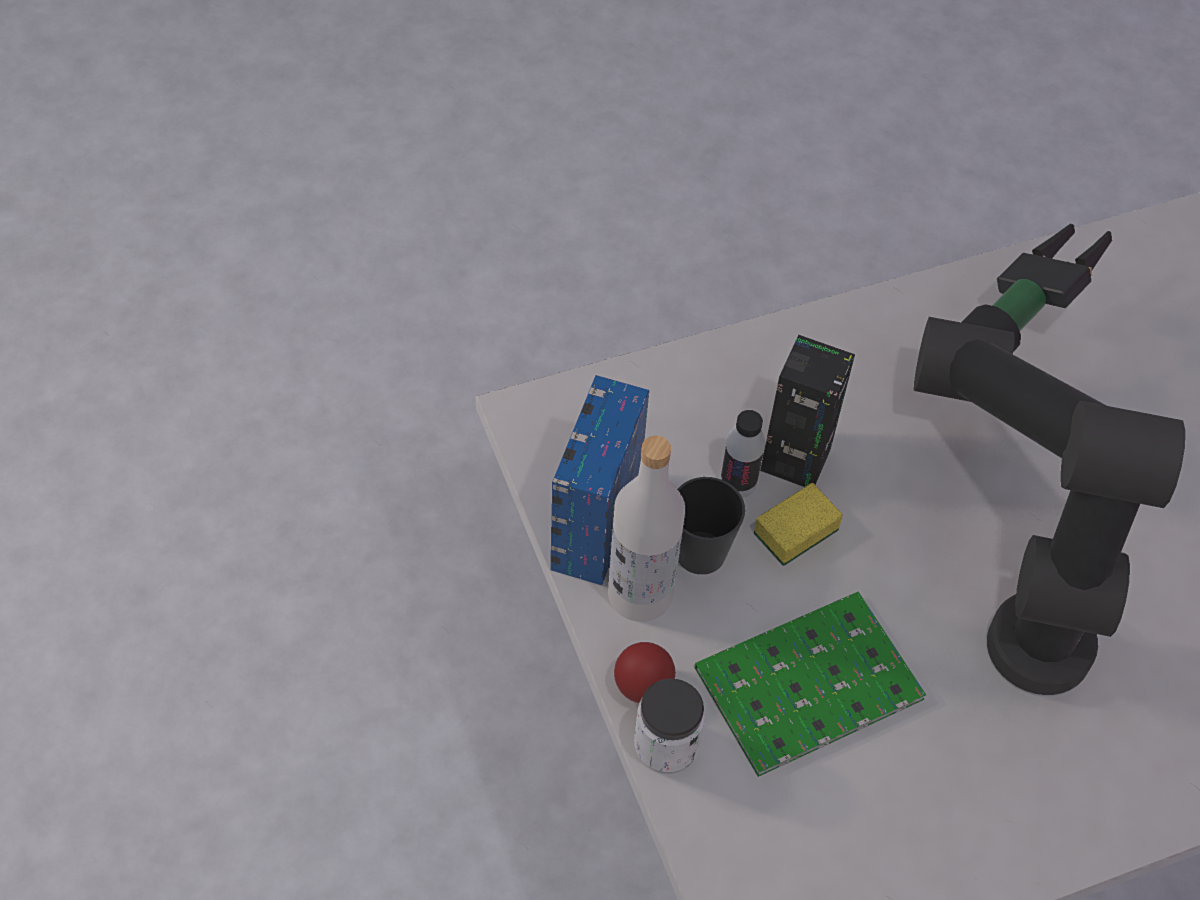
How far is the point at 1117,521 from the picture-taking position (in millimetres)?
1762

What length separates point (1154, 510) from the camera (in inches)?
82.93

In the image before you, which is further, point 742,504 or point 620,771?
point 620,771

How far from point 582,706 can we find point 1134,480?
3.626ft

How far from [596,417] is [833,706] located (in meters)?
0.416

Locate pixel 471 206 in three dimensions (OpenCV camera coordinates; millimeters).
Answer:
(-233, -442, 3148)

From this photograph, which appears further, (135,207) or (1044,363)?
(135,207)

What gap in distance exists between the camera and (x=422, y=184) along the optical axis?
3174 millimetres

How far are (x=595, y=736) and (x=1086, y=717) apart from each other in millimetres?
843

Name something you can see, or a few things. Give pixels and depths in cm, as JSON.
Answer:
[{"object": "box", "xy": [596, 477], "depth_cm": 187.6}, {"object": "book", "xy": [808, 683], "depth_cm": 194.6}]

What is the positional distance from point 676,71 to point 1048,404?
5.614ft

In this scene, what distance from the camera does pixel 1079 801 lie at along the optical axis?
1891 mm

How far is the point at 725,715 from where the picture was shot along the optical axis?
1.929 m

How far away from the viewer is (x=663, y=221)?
10.314 ft

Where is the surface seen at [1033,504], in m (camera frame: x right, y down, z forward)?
(0.526, 0.066, 2.105)

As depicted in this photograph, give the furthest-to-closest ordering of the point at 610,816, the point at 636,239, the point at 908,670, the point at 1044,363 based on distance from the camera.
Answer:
the point at 636,239 → the point at 610,816 → the point at 1044,363 → the point at 908,670

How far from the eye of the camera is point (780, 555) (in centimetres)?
203.4

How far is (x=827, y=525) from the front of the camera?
6.686ft
